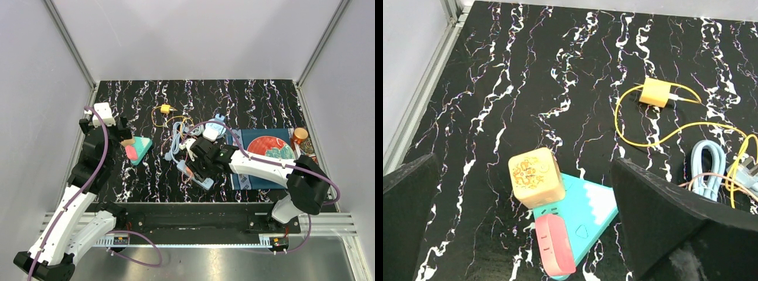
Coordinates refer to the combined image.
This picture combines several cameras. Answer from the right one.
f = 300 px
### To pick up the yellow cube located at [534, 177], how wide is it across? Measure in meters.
0.059

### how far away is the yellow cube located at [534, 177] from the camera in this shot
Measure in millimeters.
358

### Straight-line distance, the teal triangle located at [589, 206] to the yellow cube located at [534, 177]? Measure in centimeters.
8.6

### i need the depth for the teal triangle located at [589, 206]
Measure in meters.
0.382

